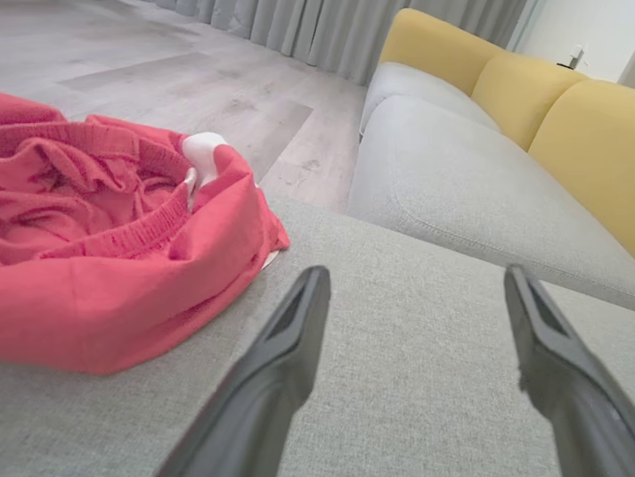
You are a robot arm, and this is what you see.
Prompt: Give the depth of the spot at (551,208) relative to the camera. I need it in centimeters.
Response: about 80.5cm

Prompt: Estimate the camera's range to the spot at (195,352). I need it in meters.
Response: about 0.253m

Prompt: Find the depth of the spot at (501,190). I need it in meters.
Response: about 0.782m

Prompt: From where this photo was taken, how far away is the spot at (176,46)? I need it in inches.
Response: about 103.3in

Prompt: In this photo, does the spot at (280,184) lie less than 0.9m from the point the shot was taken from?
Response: nope

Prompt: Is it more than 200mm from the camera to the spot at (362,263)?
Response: yep

